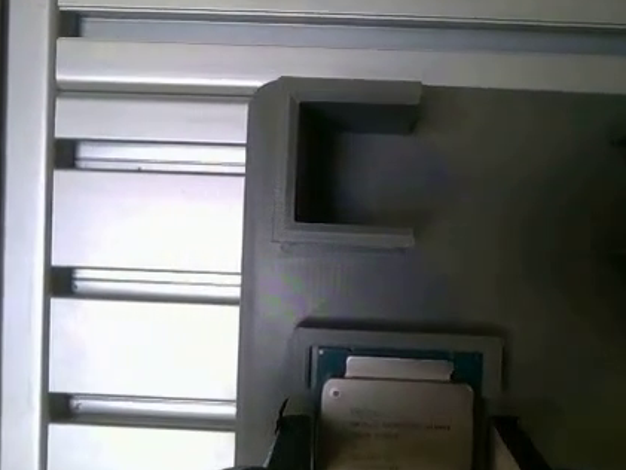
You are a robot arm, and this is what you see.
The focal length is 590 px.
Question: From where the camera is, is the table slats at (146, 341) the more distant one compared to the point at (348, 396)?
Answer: yes

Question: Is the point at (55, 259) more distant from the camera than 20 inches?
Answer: no

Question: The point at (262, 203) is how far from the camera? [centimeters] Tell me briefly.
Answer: Relative to the camera, the point at (262, 203) sits at a depth of 17.5 centimeters.

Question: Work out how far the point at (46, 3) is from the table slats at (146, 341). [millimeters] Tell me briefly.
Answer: From the point at (46, 3) to the table slats at (146, 341) it is 108 millimeters.

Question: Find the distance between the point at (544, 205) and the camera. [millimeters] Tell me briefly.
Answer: The point at (544, 205) lies at roughly 168 millimeters from the camera.

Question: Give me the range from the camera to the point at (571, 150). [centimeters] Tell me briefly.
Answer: The z-distance from the camera to the point at (571, 150) is 16.8 centimeters.

